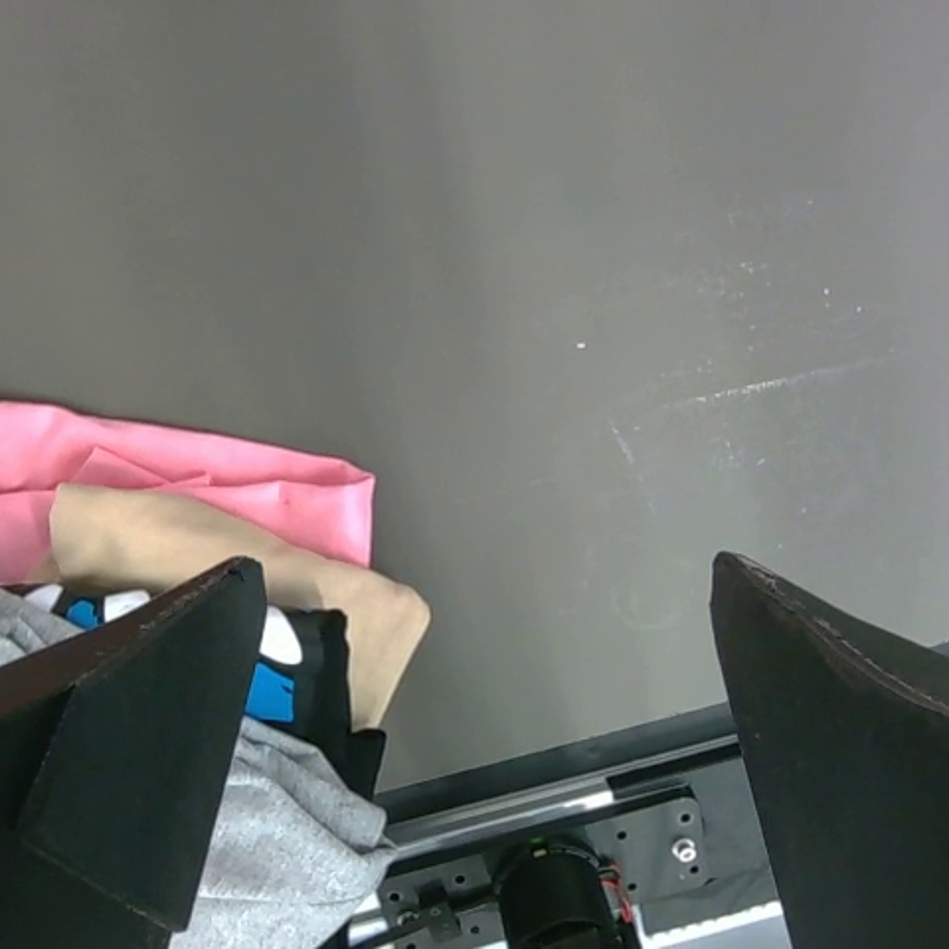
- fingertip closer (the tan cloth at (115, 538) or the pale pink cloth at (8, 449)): the tan cloth
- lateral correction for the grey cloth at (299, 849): left
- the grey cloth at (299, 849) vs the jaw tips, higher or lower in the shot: lower
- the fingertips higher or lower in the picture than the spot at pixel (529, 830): higher
